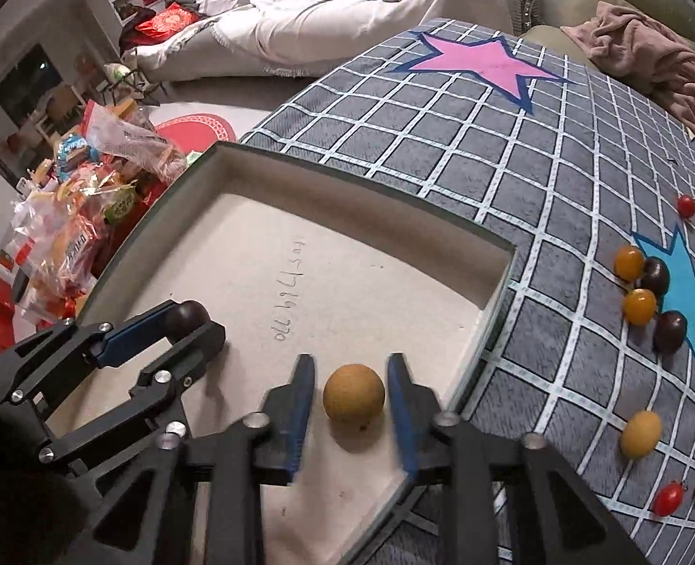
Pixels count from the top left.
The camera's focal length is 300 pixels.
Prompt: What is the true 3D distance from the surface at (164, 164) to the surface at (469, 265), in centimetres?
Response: 59.4 cm

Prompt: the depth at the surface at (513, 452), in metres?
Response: 0.061 m

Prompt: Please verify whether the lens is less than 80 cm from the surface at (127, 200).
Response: Yes

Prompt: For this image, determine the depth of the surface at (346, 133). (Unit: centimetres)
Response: 21.8 cm

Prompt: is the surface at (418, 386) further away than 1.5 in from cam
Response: Yes

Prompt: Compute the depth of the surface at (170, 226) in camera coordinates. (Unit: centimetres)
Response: 18.1 cm

